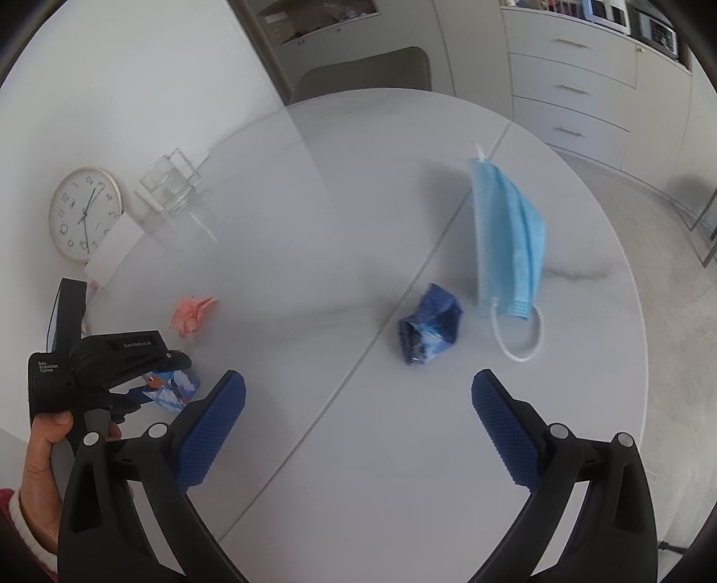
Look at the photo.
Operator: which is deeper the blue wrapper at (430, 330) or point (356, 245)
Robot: Point (356, 245) sits farther back.
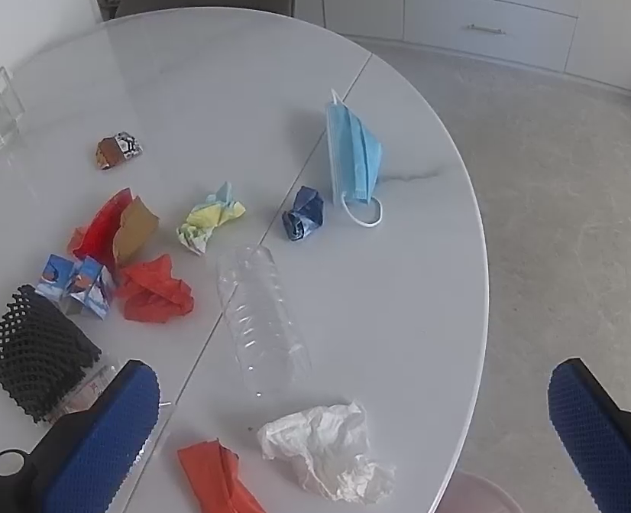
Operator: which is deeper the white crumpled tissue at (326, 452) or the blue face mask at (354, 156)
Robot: The blue face mask sits farther back.
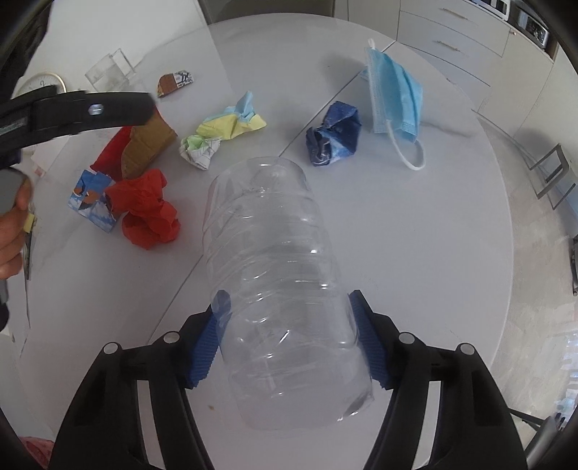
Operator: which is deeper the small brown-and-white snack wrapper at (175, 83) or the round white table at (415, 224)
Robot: The small brown-and-white snack wrapper sits farther back.
